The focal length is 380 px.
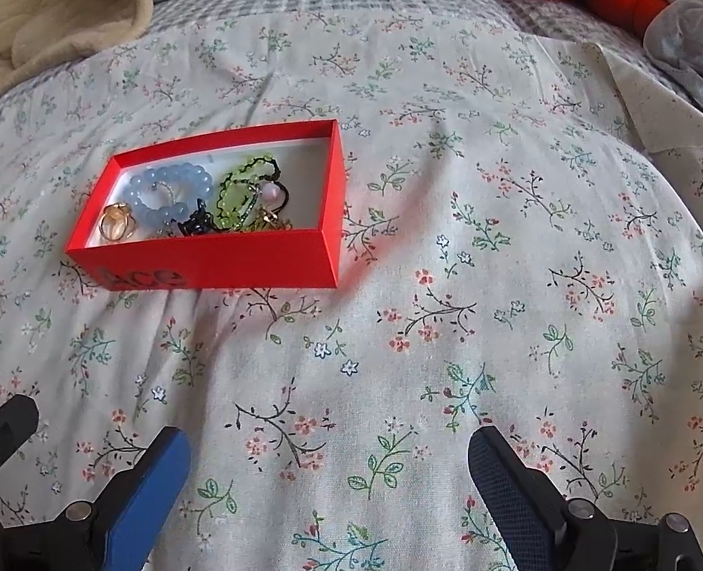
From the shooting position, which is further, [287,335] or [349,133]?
[349,133]

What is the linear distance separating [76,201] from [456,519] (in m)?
0.407

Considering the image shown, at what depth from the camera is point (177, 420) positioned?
19.8cm

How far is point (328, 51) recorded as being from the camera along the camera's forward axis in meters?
0.398

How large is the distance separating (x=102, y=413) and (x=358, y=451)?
0.167 meters

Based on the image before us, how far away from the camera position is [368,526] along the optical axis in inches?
6.27

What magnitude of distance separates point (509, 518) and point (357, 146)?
28.2 centimetres

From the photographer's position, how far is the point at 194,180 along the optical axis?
9.46 inches

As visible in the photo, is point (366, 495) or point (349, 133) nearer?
point (366, 495)

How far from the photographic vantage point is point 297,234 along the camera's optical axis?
0.615ft

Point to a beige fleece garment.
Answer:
(3,2)

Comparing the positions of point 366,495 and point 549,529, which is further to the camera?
point 366,495

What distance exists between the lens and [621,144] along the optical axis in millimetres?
307

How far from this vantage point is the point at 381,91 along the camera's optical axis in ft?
1.188

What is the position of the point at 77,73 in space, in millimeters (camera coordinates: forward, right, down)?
(409, -414, -348)

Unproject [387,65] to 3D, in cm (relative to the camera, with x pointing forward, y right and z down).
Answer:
(39.4, 4.5, -26.1)

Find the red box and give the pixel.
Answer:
(219, 265)

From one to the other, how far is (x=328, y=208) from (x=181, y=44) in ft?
1.366

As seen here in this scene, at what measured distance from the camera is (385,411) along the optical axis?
0.195 metres
